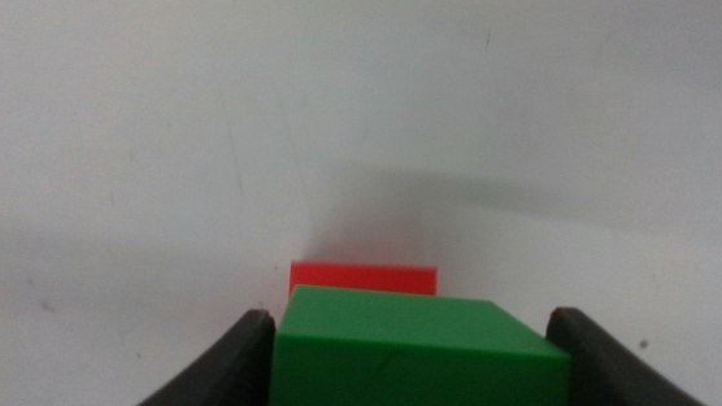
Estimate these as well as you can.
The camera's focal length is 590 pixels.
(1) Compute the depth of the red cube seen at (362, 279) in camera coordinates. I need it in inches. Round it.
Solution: roughly 9 inches
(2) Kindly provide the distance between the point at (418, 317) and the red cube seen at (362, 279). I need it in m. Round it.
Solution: roughly 0.09 metres
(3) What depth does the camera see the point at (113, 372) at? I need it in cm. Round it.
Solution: roughly 23 centimetres
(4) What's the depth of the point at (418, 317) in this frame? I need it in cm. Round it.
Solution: roughly 14 centimetres
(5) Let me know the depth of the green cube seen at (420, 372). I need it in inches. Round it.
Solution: roughly 4 inches
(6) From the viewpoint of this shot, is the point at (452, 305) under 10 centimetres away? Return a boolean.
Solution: false
